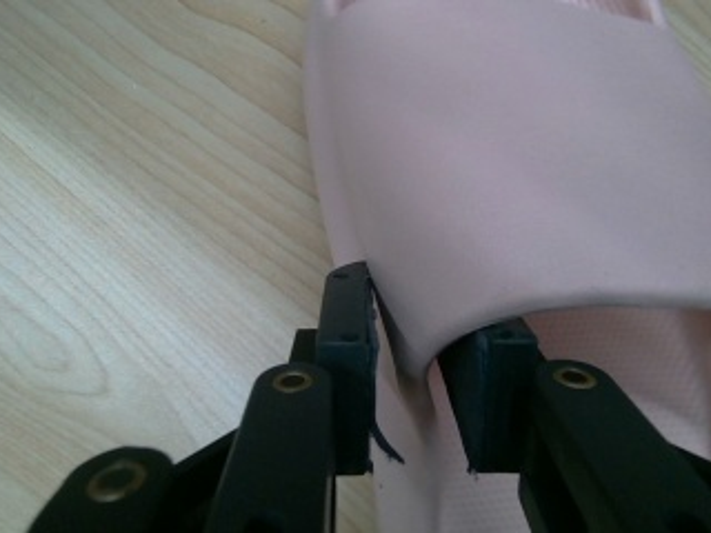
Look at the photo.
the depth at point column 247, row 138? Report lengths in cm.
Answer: Around 15.5 cm.
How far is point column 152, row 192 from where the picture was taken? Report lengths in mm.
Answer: Around 152 mm.
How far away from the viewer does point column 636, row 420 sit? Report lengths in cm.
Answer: Point column 636, row 420 sits about 6.0 cm away.
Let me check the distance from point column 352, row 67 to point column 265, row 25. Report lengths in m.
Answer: My estimate is 0.054 m.
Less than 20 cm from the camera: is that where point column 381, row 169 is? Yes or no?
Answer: yes
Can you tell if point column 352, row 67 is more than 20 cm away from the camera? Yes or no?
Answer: no
